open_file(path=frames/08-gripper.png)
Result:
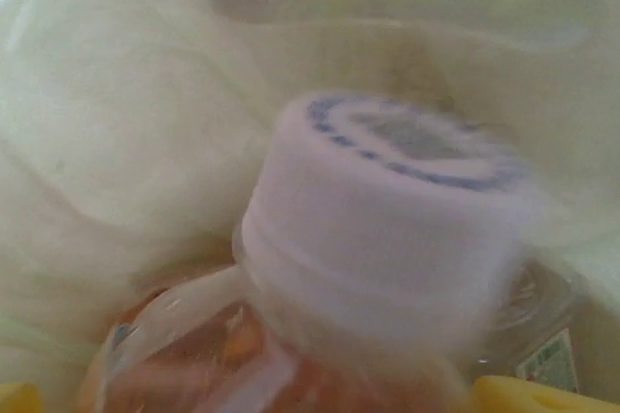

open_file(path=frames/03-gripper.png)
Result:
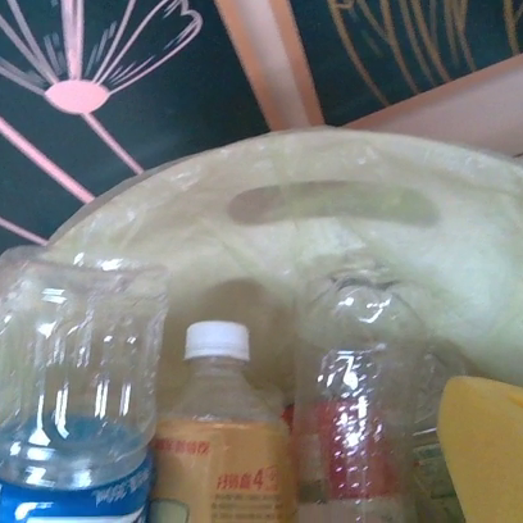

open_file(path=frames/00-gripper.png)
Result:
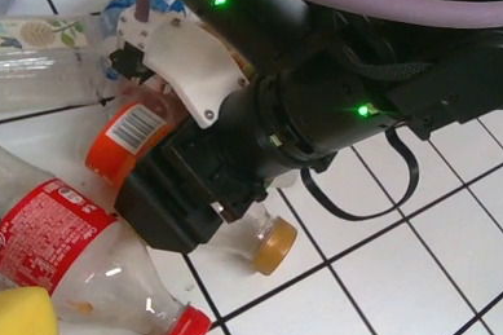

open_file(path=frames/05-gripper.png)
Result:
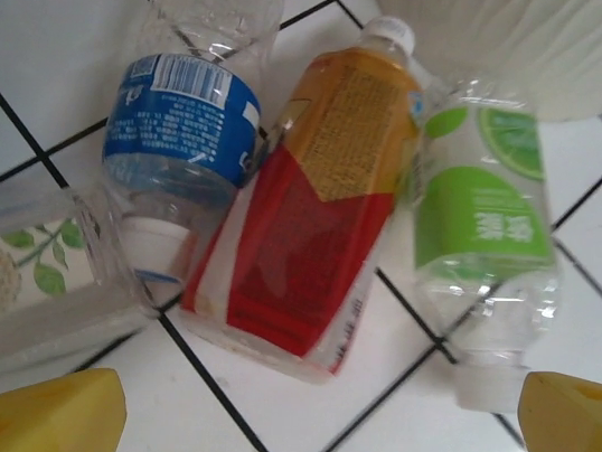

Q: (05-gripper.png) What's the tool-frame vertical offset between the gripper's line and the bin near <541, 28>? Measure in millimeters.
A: 66 mm up in the wrist view.
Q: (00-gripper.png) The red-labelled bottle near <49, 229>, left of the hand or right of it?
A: Easy: left.
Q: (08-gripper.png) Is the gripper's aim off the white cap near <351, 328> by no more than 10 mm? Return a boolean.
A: false
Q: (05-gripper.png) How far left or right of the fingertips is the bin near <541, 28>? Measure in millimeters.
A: Something like 110 mm right.
